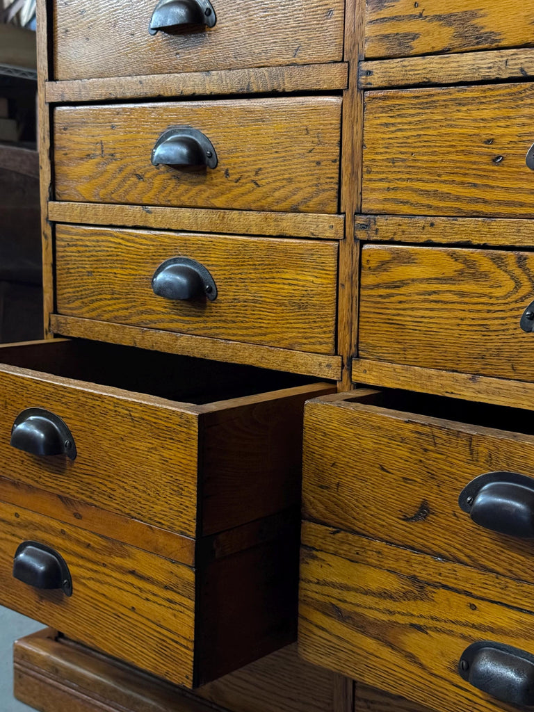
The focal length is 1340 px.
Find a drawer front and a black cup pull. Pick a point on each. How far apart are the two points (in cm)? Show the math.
Drawer front: at (238, 140), depth ≈ 172.6 cm
Black cup pull: at (183, 149), depth ≈ 173.3 cm
Gap across the image ≈ 7.1 cm
Depth gap = 173.3 - 172.6 = 0.7 cm
Straight-line distance = √(gap across the image² + depth gap²) = √(7.1² + 0.7²) = 7.1 cm
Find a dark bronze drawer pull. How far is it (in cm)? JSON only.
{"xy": [183, 280], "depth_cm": 176.9}
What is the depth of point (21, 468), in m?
1.70
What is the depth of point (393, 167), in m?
1.60
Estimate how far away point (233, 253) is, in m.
1.75
